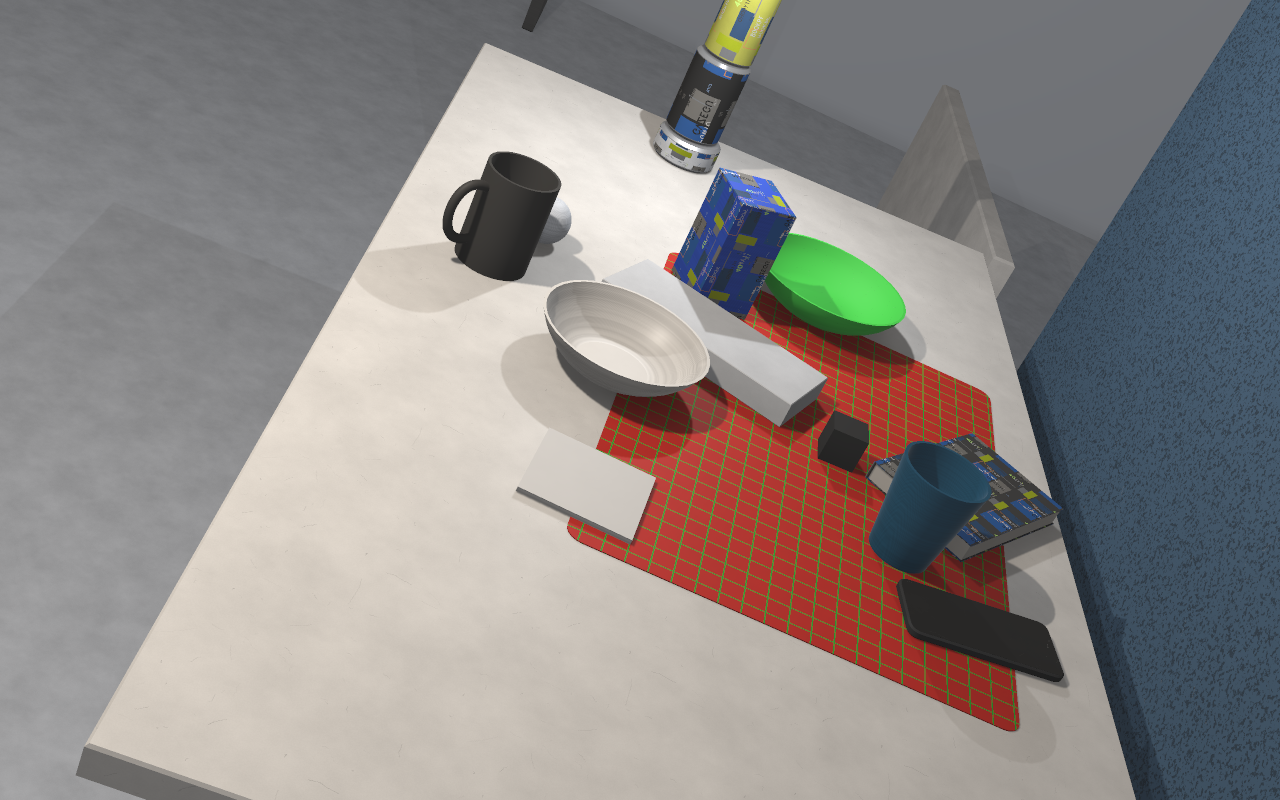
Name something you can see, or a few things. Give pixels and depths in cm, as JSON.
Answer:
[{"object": "bowl", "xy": [833, 288], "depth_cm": 179.4}, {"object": "block", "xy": [843, 441], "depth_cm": 145.4}]

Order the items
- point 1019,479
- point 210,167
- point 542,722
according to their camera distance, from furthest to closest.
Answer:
point 210,167, point 1019,479, point 542,722

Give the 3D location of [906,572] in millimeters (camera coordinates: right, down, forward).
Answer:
(241, 156, 1360)

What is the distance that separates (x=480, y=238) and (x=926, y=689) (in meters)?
0.614

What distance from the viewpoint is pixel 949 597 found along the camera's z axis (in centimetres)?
133.9

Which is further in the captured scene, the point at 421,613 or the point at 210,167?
the point at 210,167

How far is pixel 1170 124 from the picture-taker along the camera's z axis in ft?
15.339

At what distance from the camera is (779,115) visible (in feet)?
15.289

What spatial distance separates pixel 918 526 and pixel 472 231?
52.4 centimetres

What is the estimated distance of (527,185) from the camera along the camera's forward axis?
1529 mm

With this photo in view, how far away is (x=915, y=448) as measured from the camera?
1.360m

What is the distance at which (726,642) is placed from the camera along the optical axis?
3.857 feet

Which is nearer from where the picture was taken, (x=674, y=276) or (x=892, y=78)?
(x=674, y=276)

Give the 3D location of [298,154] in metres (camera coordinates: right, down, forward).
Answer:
(-0.724, -0.521, 3.193)

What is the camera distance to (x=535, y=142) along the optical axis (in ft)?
5.995

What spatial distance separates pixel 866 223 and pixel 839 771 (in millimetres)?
1085

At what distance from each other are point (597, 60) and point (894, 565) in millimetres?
3283

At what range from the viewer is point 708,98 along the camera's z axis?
1.900 m
